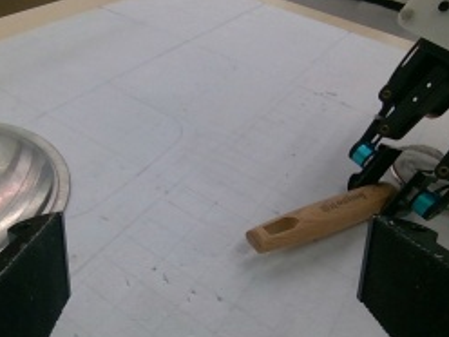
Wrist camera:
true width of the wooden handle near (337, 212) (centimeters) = 2.0
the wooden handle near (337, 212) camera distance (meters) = 0.241
